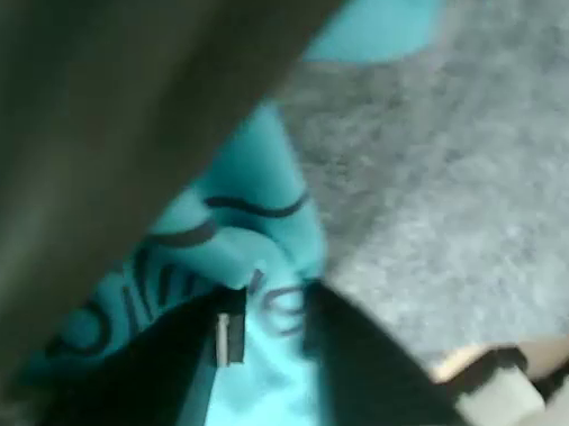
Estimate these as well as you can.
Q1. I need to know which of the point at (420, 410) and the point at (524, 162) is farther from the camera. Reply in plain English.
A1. It would be the point at (524, 162).

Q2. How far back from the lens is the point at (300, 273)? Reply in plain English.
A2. The camera is 11.5 cm from the point at (300, 273).

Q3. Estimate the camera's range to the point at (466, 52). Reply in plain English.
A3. Looks like 9.9 cm.

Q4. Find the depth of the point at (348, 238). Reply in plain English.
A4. Depth: 12.0 cm.

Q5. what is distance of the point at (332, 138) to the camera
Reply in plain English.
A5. Depth: 10.1 cm.

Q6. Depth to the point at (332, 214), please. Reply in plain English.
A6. The camera is 11.3 cm from the point at (332, 214).

